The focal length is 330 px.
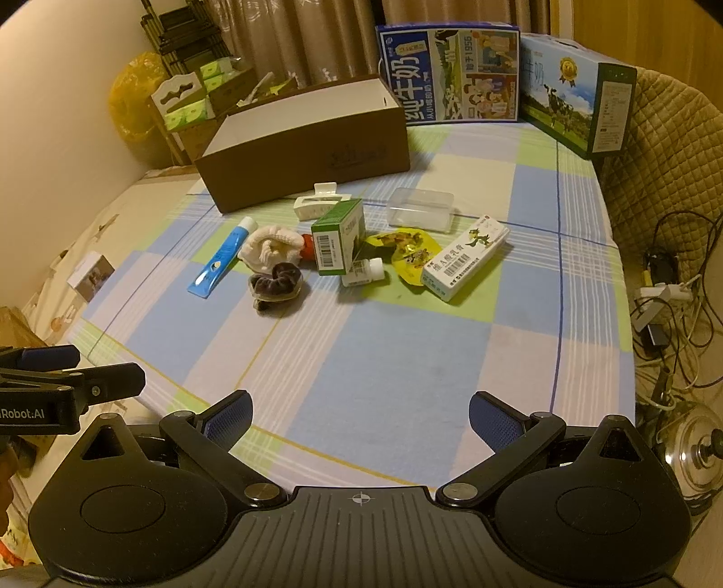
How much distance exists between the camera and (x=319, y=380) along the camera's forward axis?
32.2 cm

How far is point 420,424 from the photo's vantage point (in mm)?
279

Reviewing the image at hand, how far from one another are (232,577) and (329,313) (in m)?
0.34

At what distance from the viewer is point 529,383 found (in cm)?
28.1

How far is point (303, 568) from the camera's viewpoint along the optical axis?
3.9cm

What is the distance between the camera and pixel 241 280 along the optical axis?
0.43 metres

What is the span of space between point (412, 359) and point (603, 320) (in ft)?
0.71

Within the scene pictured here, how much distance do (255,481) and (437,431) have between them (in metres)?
0.24

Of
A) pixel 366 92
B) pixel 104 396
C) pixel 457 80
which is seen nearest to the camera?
pixel 104 396

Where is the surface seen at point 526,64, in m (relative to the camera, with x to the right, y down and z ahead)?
(0.341, -0.514, 0.495)

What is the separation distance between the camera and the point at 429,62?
51.0 centimetres

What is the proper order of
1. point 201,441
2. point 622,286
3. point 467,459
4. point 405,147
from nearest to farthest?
point 201,441 → point 467,459 → point 622,286 → point 405,147

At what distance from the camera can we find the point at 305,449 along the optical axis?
0.28 m

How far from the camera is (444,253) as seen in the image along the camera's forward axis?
0.35 metres

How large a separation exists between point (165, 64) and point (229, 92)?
0.65 meters

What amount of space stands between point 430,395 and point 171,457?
24.8cm

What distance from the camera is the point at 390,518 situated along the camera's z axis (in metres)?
0.05

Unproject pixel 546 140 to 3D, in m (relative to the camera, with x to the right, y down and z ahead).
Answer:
(0.371, -0.346, 0.541)

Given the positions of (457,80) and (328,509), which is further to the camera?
(457,80)

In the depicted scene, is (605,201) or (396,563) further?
(605,201)

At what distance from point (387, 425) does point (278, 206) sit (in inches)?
15.61

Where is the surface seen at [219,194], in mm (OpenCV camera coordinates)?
(-238, -198, 509)

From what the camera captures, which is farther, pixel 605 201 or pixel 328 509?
pixel 605 201
